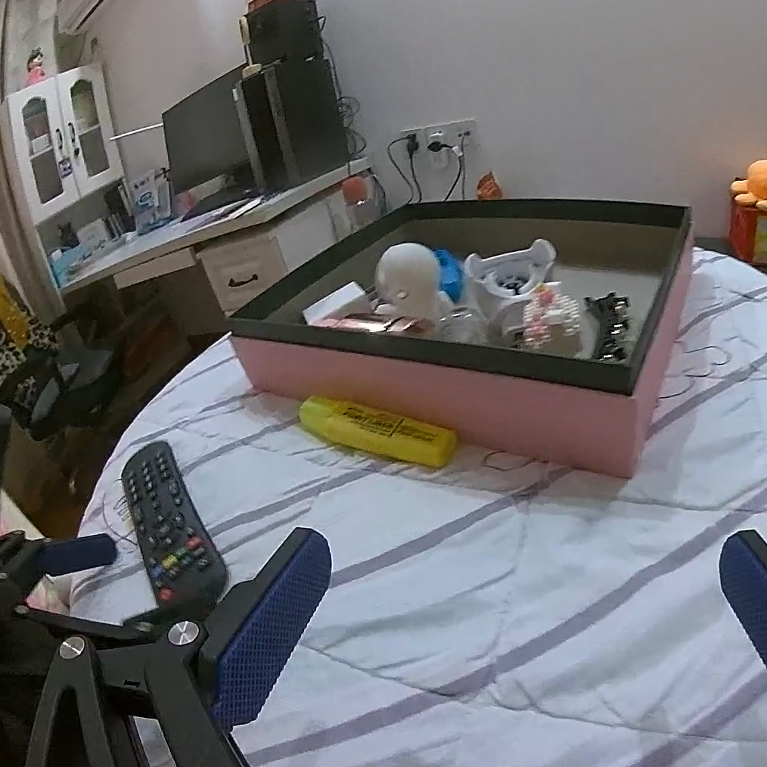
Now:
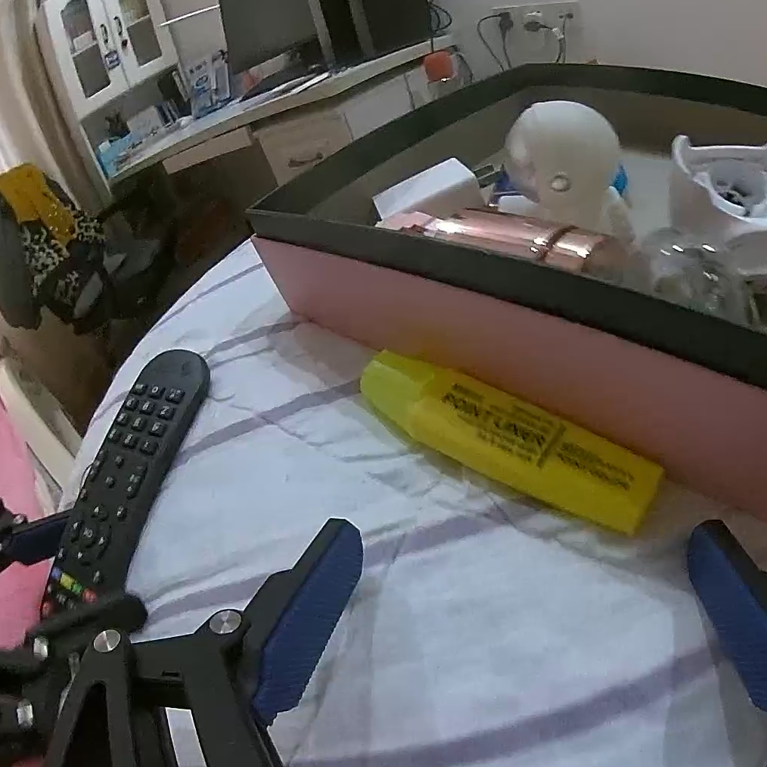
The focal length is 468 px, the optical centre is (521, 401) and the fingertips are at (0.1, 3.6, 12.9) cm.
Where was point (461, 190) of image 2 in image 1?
[355, 303]
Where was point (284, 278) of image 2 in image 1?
[249, 362]
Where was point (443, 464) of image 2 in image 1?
[345, 449]
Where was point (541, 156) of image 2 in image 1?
[391, 279]
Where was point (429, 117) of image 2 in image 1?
[336, 254]
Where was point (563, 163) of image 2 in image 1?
[403, 282]
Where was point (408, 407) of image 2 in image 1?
[325, 421]
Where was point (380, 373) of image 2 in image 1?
[309, 407]
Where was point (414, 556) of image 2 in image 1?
[328, 492]
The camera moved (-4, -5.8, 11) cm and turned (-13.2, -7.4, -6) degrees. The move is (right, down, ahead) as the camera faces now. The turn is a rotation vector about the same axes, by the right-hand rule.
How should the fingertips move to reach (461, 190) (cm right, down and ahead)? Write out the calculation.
Same point in image 1: (355, 303)
Lens distortion: too large to triangulate
Estimated depth ≈ 20.1 cm
Right of the camera ≈ -2.8 cm
Down from the camera ≈ -9.9 cm
From the fingertips = (right, down, depth) − fingertips = (-2.8, -9.9, 20.1) − (0.1, 3.6, 12.9) = (-2.9, -13.5, 7.2) cm
Is that point where the fingertips would close? no
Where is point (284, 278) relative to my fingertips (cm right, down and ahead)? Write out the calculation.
Same point in image 1: (249, 362)
Lens distortion: noticeable, but triangulation still works here
Corrected for the turn = (249, 362) rotated by (13.2, 7.4, 6) degrees = (324, 230)
Disparity in y = 230 − 278 = -48 px
Pixels from centre = 230 − 401 = -171 px
Depth = (focal length × move down − pixels from centre × move ahead) / disparity = (468 × (-5.8) − (-171) × 11) / (-48) = (-2714.4 − (-1881)) / (-48) = -833.4 / (-48) = 17.4 cm
Right of the camera ≈ -10.0 cm
Down from the camera ≈ -5.2 cm
From the fingertips = (right, down, depth) − fingertips = (-10.0, -5.2, 17.4) − (0.1, 3.6, 12.9) = (-10.1, -8.8, 4.5) cm
Is that point where the fingertips would close? no
